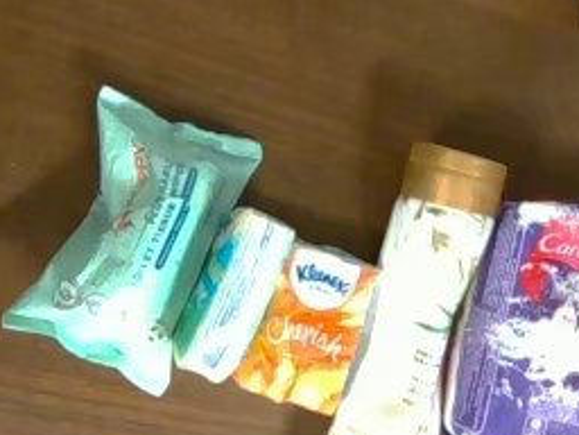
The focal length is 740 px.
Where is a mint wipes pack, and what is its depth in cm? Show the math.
Location: (105, 300)
Opposite edges: (83, 356), (182, 125)
Apparent span = sqrt((182 - 83)^2 + (356 - 125)^2) = 251 px
True span ≈ 11.5 cm
Distance = focal length * true span / apparent span = 740 * 11.5 / 251 = 33.9 cm
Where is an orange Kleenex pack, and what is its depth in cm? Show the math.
Location: (295, 368)
Opposite edges: (283, 400), (333, 249)
Apparent span = sqrt((333 - 283)^2 + (400 - 249)^2) = 159 px
True span ≈ 7.4 cm
Distance = focal length * true span / apparent span = 740 * 7.4 / 159 = 34.4 cm
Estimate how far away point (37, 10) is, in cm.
36.8
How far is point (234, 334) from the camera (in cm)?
32.5
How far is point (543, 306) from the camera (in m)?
0.335
